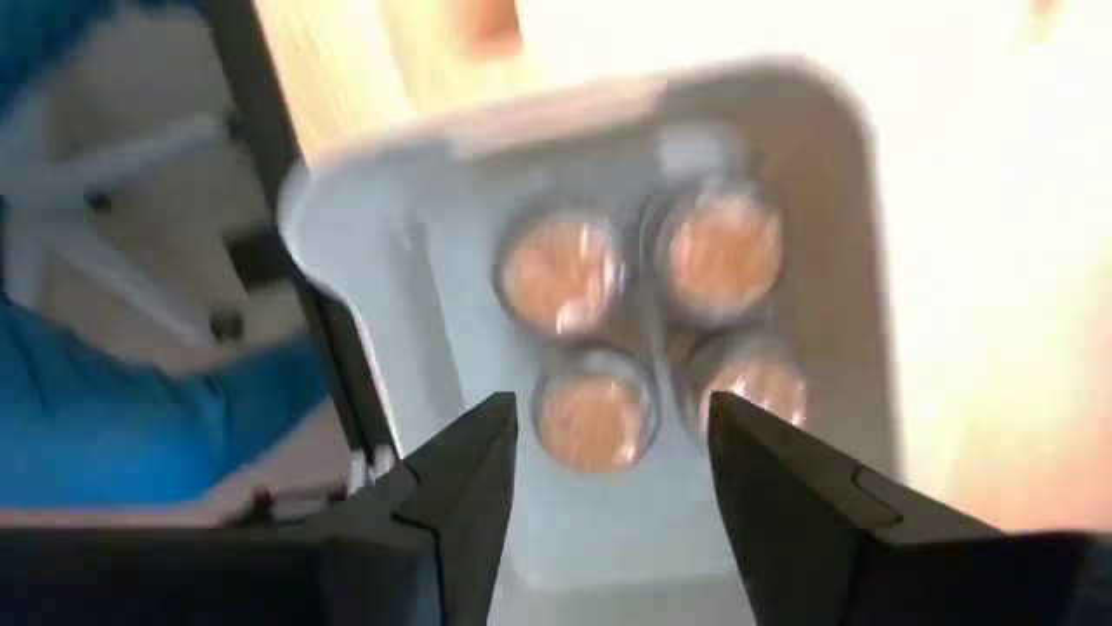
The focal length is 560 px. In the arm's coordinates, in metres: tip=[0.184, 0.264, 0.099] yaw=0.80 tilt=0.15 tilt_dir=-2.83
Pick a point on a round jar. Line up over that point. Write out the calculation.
Round jar: at (562, 258)
Spot straight below the gripper: (624, 283)
Error right in the picture ≈ -0.017 m
Error up in the picture ≈ 0.019 m
Picture right, in the arm's axes = (cos(yaw), sin(yaw)) = (cos(0.80), sin(0.80)) = (0.697, 0.717)
Picture up, in the arm's axes = (-sin(yaw), cos(yaw)) = (-0.717, 0.697)
Move = error right · picture right + error up · picture up = -0.017 · (0.697, 0.717) + 0.019 · (-0.717, 0.697) = (-0.025, 0.001) m
New position = tip + move = (0.184, 0.264) + (-0.025, 0.001) = (0.159, 0.265) m
Distance to move = √((-0.025)² + 0.001²) = 0.025 m
Lined up to begin with (within 0.02 m)? 0.025 ≥ 0.02, so no
